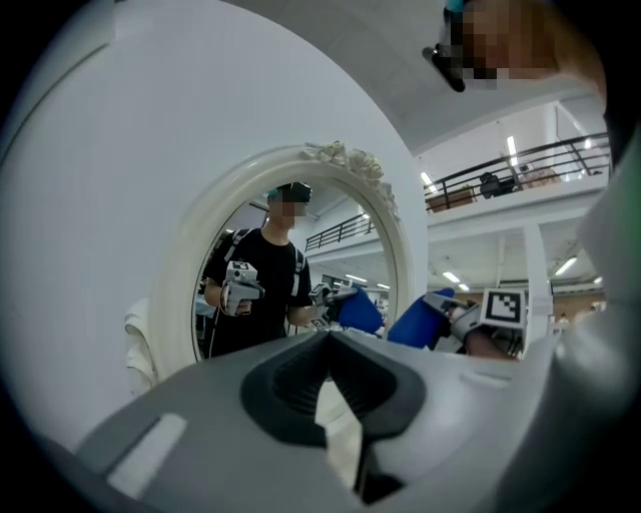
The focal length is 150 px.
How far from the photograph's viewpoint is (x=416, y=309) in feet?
0.904

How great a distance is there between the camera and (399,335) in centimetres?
26.5

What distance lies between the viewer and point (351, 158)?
0.961ft

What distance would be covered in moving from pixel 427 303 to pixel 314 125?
1.543 feet

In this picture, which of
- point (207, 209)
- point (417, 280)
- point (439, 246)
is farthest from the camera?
point (439, 246)

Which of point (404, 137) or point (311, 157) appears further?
point (404, 137)

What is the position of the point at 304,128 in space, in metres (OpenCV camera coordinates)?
(-0.042, -0.292, 0.276)

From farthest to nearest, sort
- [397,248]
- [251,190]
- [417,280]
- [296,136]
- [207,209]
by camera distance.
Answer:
1. [417,280]
2. [397,248]
3. [296,136]
4. [251,190]
5. [207,209]

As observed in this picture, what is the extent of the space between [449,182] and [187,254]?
368.0 cm

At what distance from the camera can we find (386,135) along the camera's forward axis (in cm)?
53.5

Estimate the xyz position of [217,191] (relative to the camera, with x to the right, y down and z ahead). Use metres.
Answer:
(-0.143, -0.090, 0.170)

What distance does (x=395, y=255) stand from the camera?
40.7 cm

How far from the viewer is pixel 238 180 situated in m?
0.185

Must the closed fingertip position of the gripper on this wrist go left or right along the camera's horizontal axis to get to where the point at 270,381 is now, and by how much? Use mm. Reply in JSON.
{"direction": "left", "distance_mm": 30}

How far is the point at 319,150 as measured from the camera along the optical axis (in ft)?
0.845

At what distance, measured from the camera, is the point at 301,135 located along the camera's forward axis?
26.8 cm

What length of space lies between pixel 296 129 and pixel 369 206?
253 millimetres

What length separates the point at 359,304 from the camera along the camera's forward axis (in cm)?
38.4

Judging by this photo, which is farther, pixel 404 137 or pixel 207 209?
pixel 404 137

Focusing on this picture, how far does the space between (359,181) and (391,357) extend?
1.154ft

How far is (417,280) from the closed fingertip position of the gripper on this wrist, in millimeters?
527

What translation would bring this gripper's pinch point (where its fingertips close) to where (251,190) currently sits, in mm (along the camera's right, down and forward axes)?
(-116, -155, 94)

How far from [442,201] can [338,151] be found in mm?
3116

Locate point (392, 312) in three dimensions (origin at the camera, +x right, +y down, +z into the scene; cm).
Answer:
(19.6, 15.5, 40.0)

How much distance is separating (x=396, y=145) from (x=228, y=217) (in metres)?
0.780

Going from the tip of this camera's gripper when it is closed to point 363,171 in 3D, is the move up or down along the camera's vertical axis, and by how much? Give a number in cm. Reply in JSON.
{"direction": "up", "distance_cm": 25.3}
